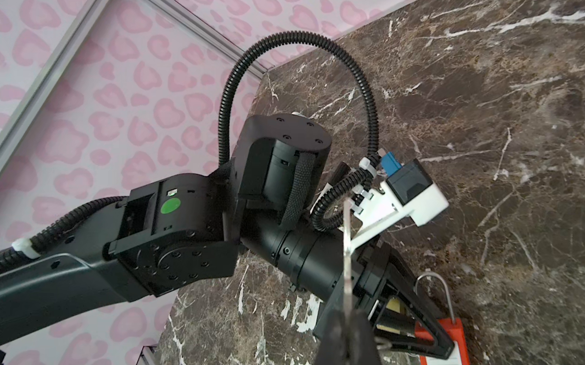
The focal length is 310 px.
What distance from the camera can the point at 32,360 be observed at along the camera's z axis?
0.739 m

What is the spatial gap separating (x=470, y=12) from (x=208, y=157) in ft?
2.373

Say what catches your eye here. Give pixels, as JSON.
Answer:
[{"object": "key", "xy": [345, 248]}]

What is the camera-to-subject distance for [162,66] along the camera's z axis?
0.833 m

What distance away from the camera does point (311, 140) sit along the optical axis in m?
0.244

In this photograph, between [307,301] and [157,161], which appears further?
[157,161]

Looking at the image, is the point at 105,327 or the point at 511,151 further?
the point at 105,327

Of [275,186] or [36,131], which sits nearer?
[275,186]

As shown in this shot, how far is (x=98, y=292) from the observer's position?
25.7 cm

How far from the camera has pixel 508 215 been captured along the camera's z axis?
261 millimetres

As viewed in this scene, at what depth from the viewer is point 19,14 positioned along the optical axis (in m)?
0.693

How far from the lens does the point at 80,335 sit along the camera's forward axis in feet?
2.542

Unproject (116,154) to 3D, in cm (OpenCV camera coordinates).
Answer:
(-39.8, -6.7, 79.5)

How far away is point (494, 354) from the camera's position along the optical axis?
0.241 metres

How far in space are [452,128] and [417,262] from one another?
5.97 inches

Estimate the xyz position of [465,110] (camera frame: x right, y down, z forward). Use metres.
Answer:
(0.205, -0.080, 0.331)

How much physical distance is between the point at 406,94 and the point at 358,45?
0.201 metres

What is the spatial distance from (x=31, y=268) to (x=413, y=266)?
0.318m
